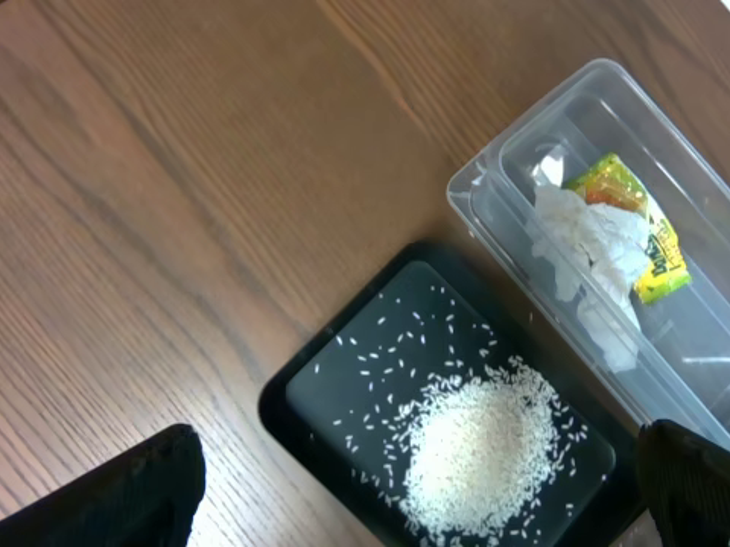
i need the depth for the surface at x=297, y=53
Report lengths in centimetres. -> 43.2 centimetres.
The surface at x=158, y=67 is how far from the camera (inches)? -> 16.7 inches.
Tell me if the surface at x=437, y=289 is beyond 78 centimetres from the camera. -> No.
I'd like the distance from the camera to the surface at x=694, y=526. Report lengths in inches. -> 3.0 inches.
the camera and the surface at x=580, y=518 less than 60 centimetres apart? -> Yes.
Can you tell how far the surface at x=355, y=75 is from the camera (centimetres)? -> 43.3 centimetres.
